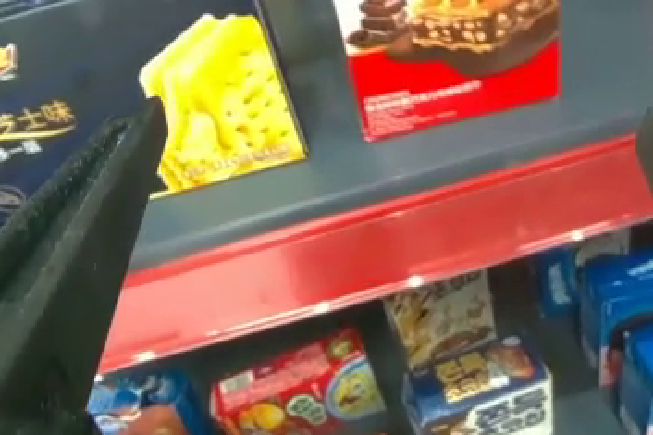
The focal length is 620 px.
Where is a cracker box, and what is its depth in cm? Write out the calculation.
Position in the image: (285, 402)
Edge pixels: (223, 427), (370, 367)
Apparent size = sqrt((370 - 223)^2 + (427 - 367)^2) = 159 px
Physical size ≈ 15.1 cm
Distance = focal length * physical size / apparent size = 620 * 15.1 / 159 = 58.9 cm
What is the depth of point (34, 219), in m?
0.090
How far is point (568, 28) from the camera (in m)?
0.360
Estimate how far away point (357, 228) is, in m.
0.274
